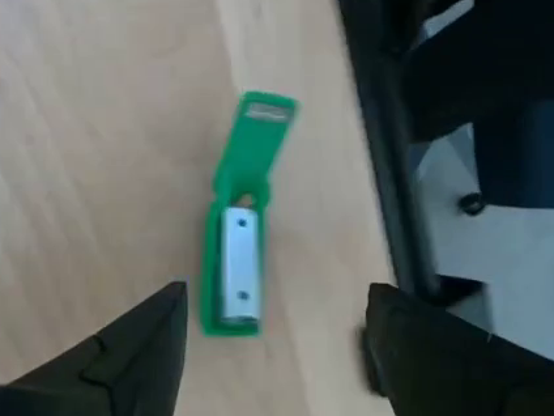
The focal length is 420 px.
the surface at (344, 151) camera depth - 0.163 meters
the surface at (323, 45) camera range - 0.160 meters
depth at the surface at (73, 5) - 0.124 meters
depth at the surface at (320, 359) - 0.156 meters
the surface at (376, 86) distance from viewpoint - 0.166 meters
